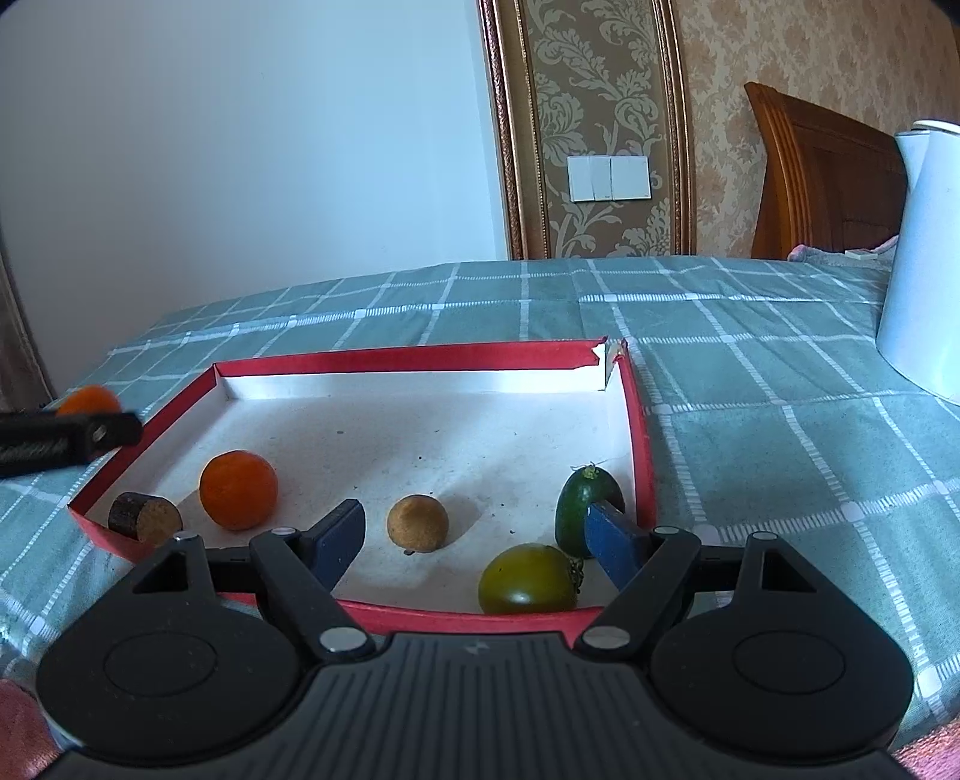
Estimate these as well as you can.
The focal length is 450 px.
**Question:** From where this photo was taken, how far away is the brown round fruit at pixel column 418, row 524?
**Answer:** 18.5 cm

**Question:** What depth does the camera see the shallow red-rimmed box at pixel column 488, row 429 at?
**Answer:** 27.0 cm

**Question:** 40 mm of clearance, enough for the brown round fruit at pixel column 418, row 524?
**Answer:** yep

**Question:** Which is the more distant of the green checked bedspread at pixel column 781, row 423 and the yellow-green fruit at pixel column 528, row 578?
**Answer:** the green checked bedspread

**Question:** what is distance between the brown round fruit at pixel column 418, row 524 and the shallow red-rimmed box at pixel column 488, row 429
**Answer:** 9.7 cm

